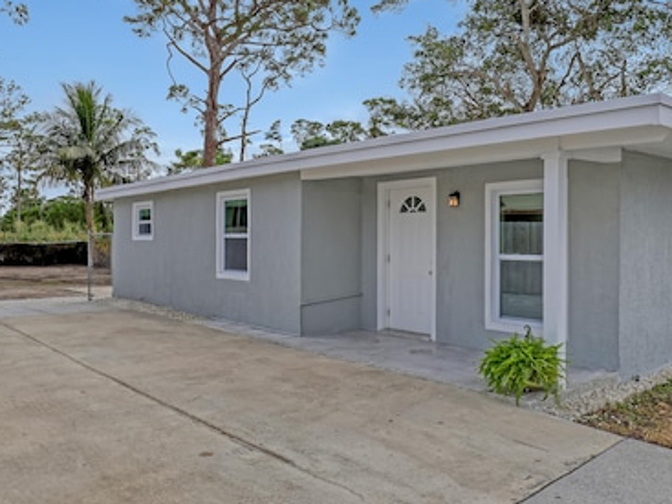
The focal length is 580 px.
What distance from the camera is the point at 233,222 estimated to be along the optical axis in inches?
355

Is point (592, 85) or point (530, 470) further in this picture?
point (592, 85)

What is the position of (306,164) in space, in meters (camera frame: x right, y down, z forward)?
(-0.36, -1.09, 7.17)

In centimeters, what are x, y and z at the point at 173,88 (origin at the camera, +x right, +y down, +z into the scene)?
(-605, -607, 2152)

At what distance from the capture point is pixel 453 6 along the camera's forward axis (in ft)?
56.9

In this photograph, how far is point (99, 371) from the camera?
19.4ft

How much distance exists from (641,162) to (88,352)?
623cm

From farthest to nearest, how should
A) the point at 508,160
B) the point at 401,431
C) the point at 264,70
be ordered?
the point at 264,70 → the point at 508,160 → the point at 401,431

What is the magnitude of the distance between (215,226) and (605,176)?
594 centimetres

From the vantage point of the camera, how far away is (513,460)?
144 inches

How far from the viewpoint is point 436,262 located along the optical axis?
7.05 m

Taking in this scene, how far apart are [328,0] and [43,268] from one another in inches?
562

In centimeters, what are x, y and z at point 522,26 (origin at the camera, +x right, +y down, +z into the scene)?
(538, -649, 1653)

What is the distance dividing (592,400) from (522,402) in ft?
2.00

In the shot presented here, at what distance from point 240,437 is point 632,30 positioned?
16.4 m

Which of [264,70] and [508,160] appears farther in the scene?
[264,70]

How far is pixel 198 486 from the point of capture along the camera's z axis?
3275 millimetres

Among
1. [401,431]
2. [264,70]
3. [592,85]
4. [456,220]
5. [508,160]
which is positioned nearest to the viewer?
[401,431]

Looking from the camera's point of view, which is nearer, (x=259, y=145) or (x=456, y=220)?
(x=456, y=220)

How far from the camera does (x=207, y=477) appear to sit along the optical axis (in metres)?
3.40

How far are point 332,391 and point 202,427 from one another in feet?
4.35

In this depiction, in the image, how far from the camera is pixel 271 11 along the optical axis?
1940 cm

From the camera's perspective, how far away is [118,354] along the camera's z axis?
21.9 feet
